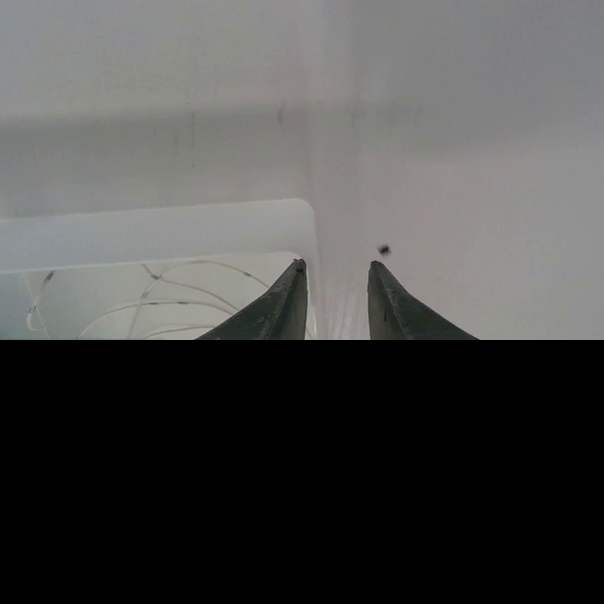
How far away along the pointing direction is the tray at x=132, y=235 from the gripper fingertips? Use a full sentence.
Counting only the direction the gripper points, the tray at x=132, y=235 is ahead of the jaw tips by 3.5 centimetres.
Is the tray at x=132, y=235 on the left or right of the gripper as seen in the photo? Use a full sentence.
The tray at x=132, y=235 is positioned to the gripper's left.
